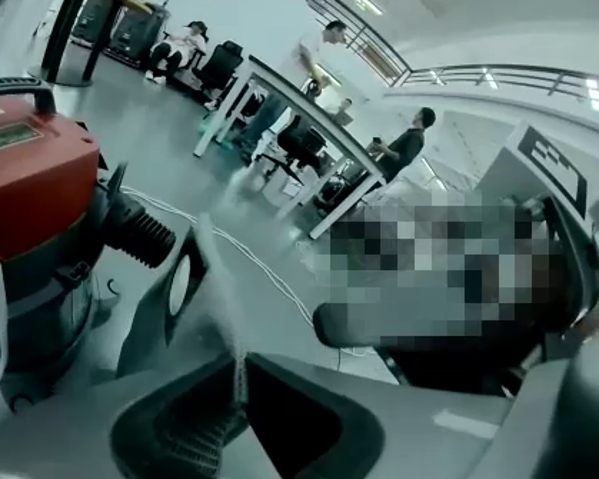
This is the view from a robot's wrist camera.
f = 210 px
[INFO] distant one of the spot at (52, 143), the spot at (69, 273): the spot at (69, 273)
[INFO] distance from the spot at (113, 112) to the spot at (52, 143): 152.1 centimetres
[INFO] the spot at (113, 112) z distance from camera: 96.4 centimetres
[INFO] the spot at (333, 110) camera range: 370.6 centimetres
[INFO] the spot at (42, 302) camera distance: 9.9 centimetres
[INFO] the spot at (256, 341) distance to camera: 66.3 centimetres
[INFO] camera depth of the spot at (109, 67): 151.3 centimetres
